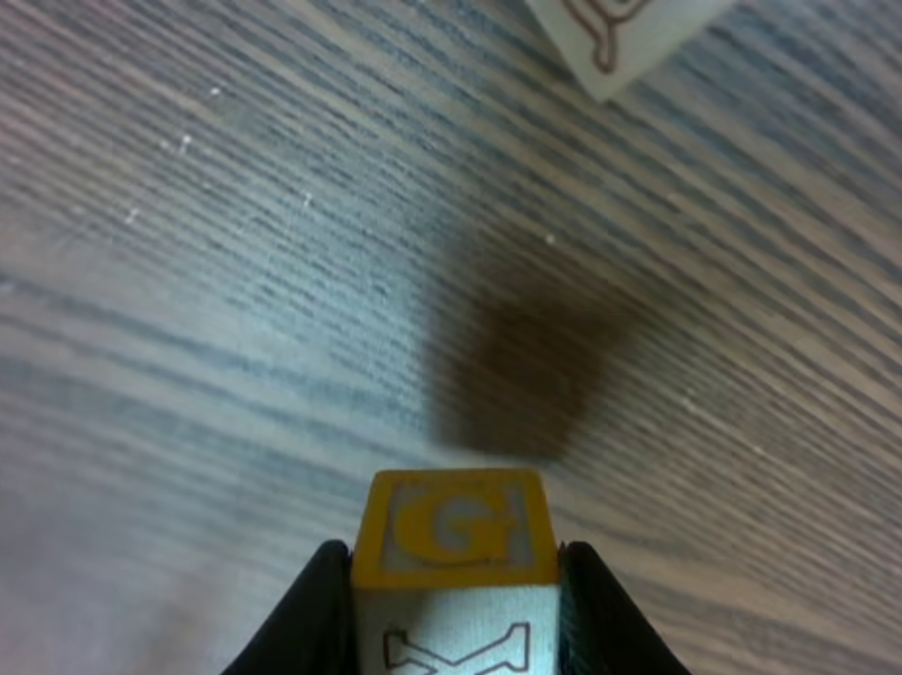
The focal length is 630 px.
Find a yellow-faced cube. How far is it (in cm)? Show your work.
Position in the image: (455, 550)
Edge pixels: (353, 583), (556, 583)
Apparent size = 556 − 353 = 203 px
Physical size ≈ 2.7 cm
Distance = focal length × physical size ÷ apparent size = 630 × 2.7 ÷ 203 = 8.4 cm
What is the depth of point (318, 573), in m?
0.078
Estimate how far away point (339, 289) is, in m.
0.118
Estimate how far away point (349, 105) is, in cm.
10.1
